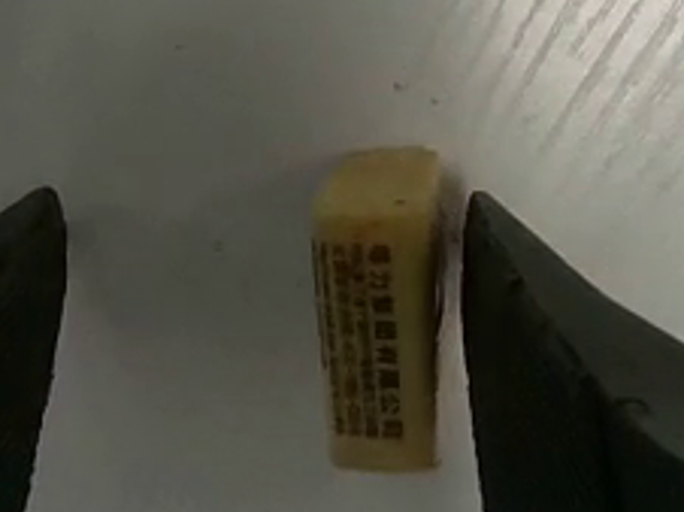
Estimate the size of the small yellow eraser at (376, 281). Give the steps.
True span ≈ 3.8 cm
Edge pixels: (372, 471), (379, 150)
Span in pixels = √((379 - 372)² + (471 - 150)²) = 321 px
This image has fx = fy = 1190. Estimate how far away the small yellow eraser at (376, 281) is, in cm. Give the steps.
Depth = focal length · true span / span in pixels = 1190 · 3.8 / 321 = 14.1 cm
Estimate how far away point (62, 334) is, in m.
0.155
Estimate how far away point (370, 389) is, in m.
0.138
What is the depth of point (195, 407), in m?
0.157
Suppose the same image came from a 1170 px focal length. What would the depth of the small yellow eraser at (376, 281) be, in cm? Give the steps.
Depth = focal length · true span / span in pixels = 1170 · 3.8 / 321 = 13.9 cm
